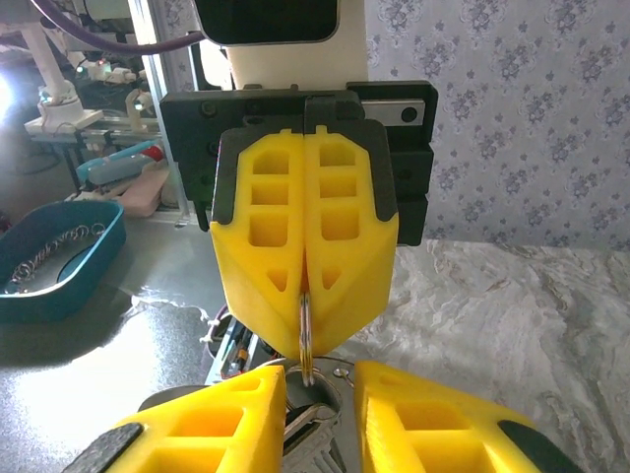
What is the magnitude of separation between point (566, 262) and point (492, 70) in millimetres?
338

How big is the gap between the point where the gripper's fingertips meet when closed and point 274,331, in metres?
0.017

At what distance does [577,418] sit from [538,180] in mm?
403

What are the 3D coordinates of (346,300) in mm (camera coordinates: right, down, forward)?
(7, 15, 93)

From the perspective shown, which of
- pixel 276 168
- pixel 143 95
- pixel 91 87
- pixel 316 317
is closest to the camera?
pixel 316 317

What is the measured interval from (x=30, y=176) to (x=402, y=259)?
310.1cm

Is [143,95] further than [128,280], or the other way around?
[143,95]

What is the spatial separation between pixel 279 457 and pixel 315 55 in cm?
12.7

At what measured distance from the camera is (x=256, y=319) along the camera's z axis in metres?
0.102

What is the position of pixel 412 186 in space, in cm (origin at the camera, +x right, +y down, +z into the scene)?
(4.0, -2.1, 15.9)

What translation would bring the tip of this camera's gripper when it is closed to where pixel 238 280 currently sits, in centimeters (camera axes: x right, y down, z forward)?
(-2.1, -2.4, 0.6)

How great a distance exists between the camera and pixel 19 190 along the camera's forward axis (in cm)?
256.7

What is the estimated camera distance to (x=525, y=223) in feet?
2.360

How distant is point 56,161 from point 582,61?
3497 mm

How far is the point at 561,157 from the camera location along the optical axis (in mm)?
641

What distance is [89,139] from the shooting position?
3.684 ft

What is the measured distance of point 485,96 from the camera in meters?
0.601

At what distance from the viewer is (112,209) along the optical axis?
682 millimetres

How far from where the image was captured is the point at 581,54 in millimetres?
553

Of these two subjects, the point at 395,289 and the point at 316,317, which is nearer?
the point at 316,317

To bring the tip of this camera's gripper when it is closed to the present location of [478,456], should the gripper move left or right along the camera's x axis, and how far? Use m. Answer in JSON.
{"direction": "right", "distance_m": 0.024}

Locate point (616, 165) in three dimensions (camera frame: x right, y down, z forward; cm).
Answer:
(50.3, -12.0, 63.7)

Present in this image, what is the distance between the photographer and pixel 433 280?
0.604m

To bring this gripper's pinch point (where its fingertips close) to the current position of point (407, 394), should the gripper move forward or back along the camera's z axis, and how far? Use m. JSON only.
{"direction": "back", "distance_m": 0.020}

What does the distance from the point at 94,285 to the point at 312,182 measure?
58.8cm

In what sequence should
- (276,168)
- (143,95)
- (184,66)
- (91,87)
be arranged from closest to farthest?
(276,168)
(184,66)
(143,95)
(91,87)

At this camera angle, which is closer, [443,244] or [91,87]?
[443,244]
